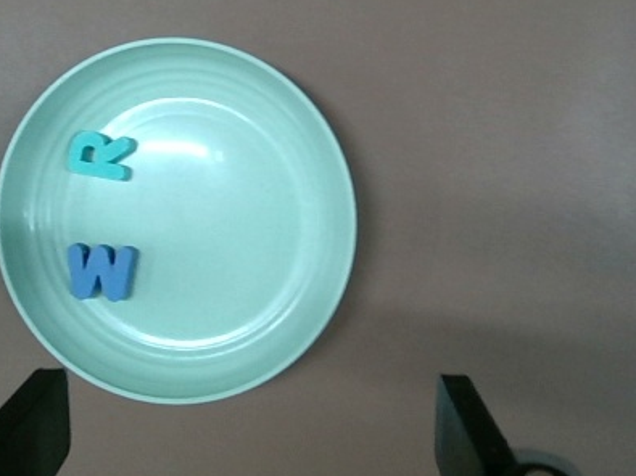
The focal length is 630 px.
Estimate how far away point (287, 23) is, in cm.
36.0
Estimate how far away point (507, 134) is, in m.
0.35
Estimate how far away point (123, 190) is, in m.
0.36
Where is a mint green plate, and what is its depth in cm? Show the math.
Pixel: (235, 203)
Edge pixels: (174, 39), (174, 402)
Span in pixels = 402 − 39 = 363 px
Real span ≈ 20.0 cm
Depth = focal length × real span ÷ span in pixels = 630 × 20.0 ÷ 363 = 34.7 cm
